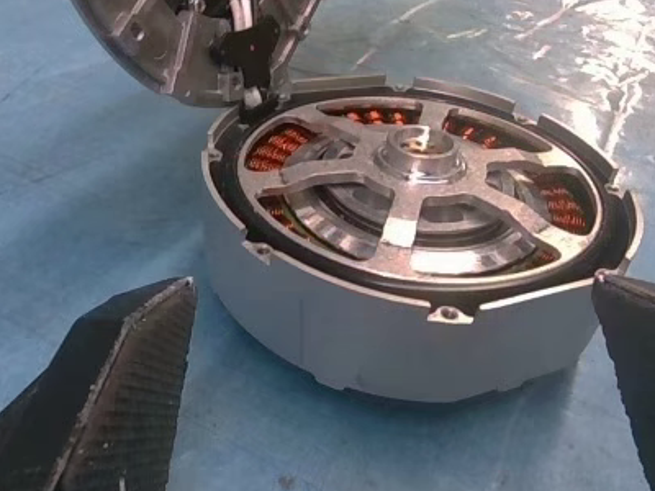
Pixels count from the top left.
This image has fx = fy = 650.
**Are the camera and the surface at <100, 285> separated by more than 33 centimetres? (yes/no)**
no

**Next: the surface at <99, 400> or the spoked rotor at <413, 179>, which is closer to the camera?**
surface at <99, 400>

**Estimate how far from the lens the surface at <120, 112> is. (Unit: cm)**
21.9

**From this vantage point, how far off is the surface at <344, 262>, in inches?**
4.6

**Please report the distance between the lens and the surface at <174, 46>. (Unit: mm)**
149

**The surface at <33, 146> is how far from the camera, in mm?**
197

